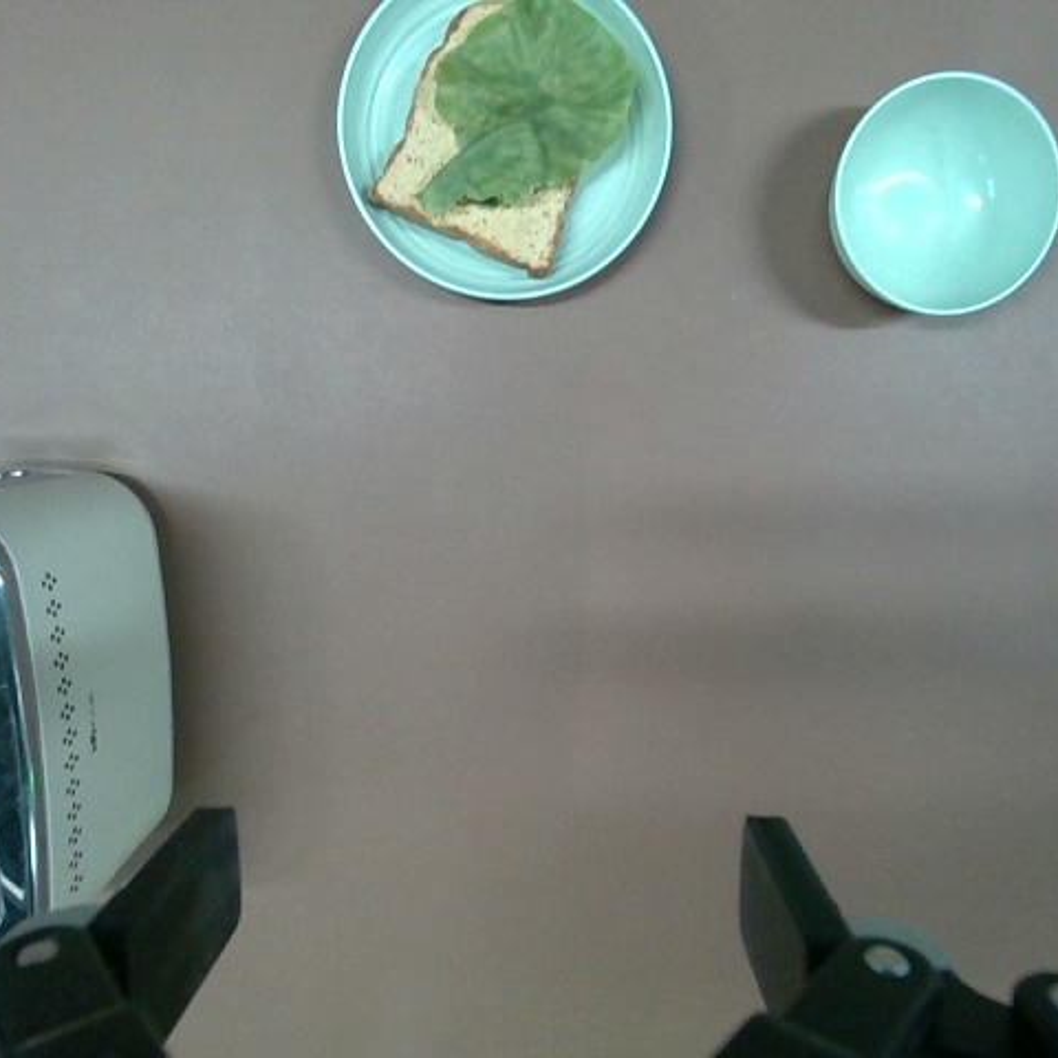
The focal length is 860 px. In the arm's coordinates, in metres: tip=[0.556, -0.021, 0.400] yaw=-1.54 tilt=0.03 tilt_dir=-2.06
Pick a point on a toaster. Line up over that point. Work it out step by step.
Toaster: pixel (1, 651)
Where the gripper would land: (511, 569)
Error right in the image ≈ -0.229 m
Error up in the image ≈ -0.005 m
Image right, in the arm's axes = (cos(yaw), sin(yaw)) = (cos(-1.54), sin(-1.54)) = (0.031, -1.000)
Image up, in the arm's axes = (-sin(yaw), cos(yaw)) = (1.000, 0.031)
Move = error right * image right + error up * image up = -0.229 * (0.031, -1.000) + (-0.005) * (1.000, 0.031) = (-0.012, 0.229) m
Target = tip + move = (0.556, -0.021) + (-0.012, 0.229) = (0.544, 0.208) m
Distance to move = sqrt((-0.012)^2 + 0.229^2) = 0.229 m
Lined up to begin with (within 0.02 m)? 0.229 >= 0.02, so no
